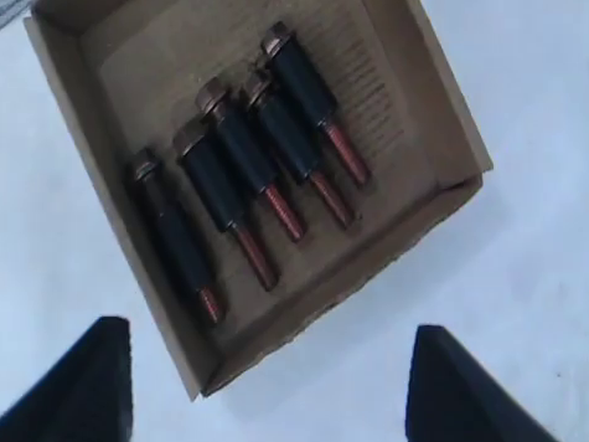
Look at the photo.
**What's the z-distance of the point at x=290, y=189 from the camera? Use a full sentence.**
The distance from the camera to the point at x=290, y=189 is 0.291 m.

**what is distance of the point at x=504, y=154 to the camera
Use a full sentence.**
Along the camera's viewing axis, the point at x=504, y=154 is 0.289 m out.

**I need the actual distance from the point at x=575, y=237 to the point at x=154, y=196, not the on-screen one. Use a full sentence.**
As the crow flies, the point at x=575, y=237 to the point at x=154, y=196 is 0.197 m.

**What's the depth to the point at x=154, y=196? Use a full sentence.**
The distance between the camera and the point at x=154, y=196 comes out to 0.286 m.

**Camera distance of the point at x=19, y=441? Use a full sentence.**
The scene depth at the point at x=19, y=441 is 0.090 m.

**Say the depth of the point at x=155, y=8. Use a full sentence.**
The distance between the camera and the point at x=155, y=8 comes out to 0.287 m.

